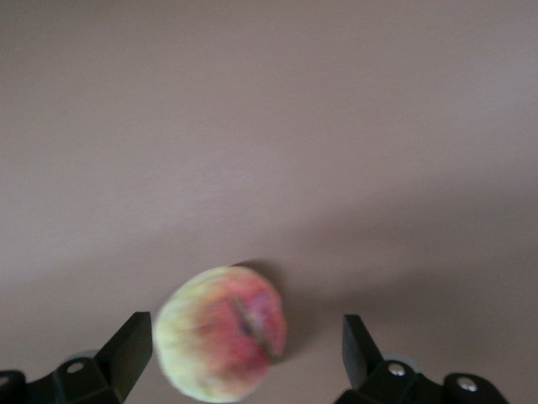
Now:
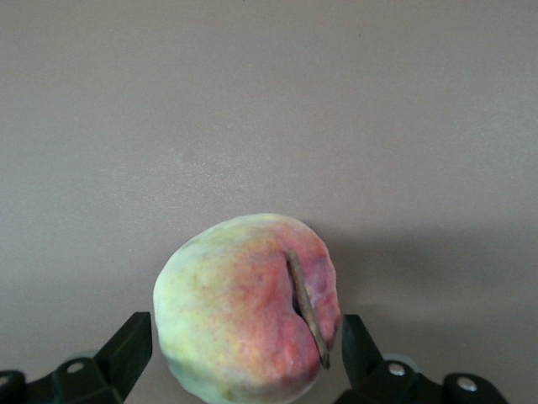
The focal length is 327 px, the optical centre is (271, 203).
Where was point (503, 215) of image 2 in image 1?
[396, 230]
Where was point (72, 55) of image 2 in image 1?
[66, 166]
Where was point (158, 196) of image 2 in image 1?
[149, 260]
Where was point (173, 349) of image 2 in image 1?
[168, 371]
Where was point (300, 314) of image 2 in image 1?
[249, 333]
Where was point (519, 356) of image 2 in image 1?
[424, 328]
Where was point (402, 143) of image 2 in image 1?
[315, 190]
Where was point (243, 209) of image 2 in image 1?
[211, 259]
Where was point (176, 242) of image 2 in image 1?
[168, 291]
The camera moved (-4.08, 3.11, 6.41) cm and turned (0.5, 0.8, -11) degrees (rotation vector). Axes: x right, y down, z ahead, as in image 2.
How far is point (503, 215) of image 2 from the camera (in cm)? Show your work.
In image 1: (396, 230)
Lens distortion: small
Without the rotation = (396, 230) rotated by (-0.5, -0.8, 11) degrees = (383, 256)
Shift in x = 383 - 503 = -120 px
Pixels from centre = 383 - 271 = 112 px
Depth = (focal length * move right - pixels from centre * move ahead) / shift = (327 * (-4.08) - 112 * 6.41) / (-120) = (-1334.16 - 717.92) / (-120) = -2052.08 / (-120) = 17.1 cm
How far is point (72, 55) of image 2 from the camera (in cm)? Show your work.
In image 1: (66, 166)
Lens distortion: small
Without the rotation = (66, 166) rotated by (-0.5, -0.8, 11) degrees = (71, 129)
Shift in y = 129 - 55 = 74 px
Pixels from centre = 129 - 203 = -74 px
Depth = (focal length * move down - pixels from centre * move ahead) / shift = (327 * 3.11 - (-74) * 6.41) / 74 = (1016.97 - (-474.34)) / 74 = 1491.31 / 74 = 20.2 cm
